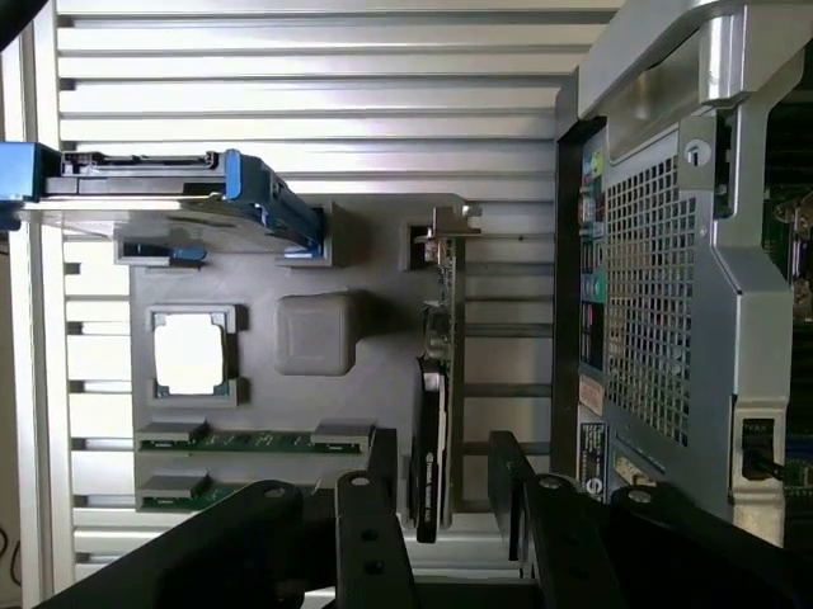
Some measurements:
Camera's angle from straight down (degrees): 2
